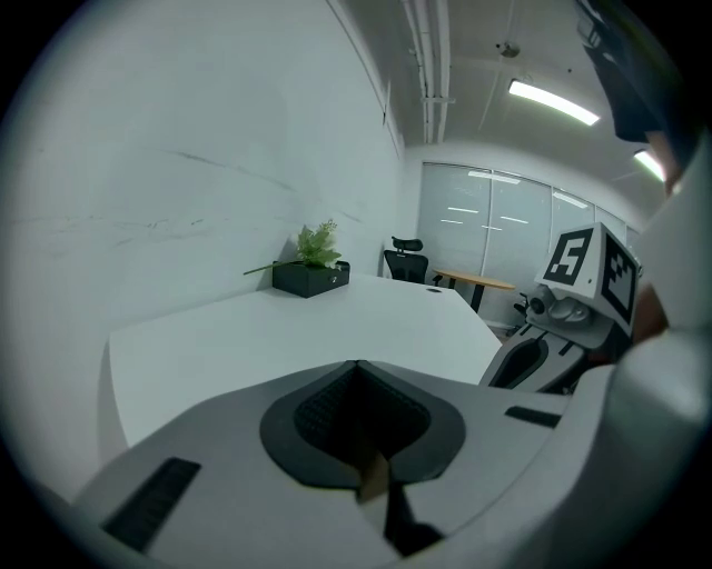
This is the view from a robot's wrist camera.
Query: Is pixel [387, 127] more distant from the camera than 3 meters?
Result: Nope.
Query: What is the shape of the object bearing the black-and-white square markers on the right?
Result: Roughly a cube.
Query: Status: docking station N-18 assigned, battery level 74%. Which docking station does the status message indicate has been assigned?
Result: The assigned docking station is N-18.
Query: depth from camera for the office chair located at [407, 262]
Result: Approx. 1.71 meters.
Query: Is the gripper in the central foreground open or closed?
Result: The gripper appears closed, with its tips meeting.
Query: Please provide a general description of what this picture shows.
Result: The picture shows a wide-angle view over a gripper toward a white table against a white wall, with a green plant in a dark box on the table and office furniture and glass panels in the background.
